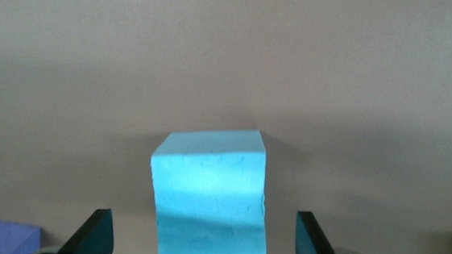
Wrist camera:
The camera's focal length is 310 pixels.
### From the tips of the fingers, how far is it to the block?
Distance is 1.3 cm.

